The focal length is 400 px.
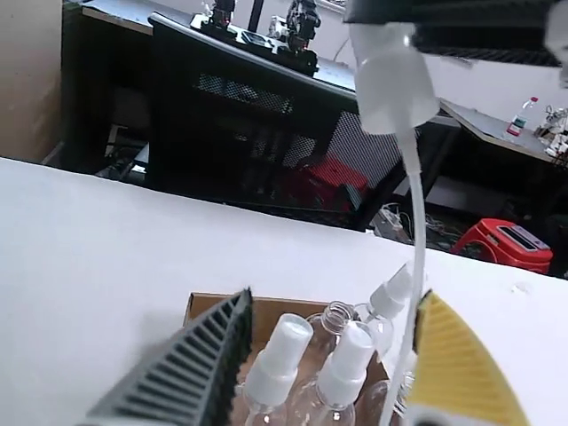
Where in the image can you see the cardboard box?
[206, 306]

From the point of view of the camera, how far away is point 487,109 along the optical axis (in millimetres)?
2365

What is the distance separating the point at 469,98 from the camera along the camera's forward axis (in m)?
2.339

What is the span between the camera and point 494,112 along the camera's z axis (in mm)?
2371
